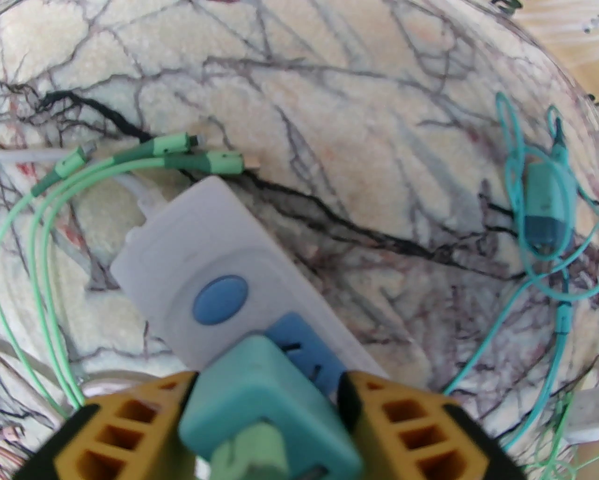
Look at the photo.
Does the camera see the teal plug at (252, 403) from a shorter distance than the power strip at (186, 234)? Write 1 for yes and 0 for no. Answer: 1
